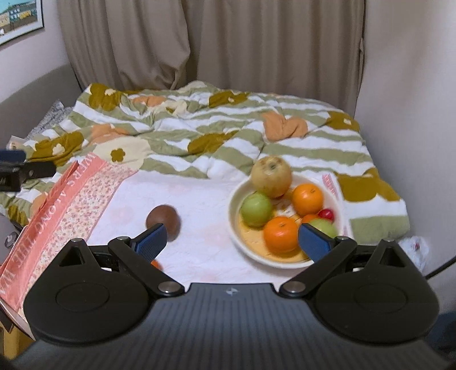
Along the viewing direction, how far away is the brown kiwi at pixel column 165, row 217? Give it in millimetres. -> About 325 millimetres from the camera.
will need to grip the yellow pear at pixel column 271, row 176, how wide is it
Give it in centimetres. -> My estimate is 7 centimetres.
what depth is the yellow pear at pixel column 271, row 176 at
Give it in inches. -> It's roughly 13 inches from the lens.
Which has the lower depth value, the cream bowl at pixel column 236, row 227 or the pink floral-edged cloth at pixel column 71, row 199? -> Should be the cream bowl.
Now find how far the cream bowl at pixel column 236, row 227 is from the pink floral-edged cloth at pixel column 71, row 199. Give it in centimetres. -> Close to 39 centimetres.
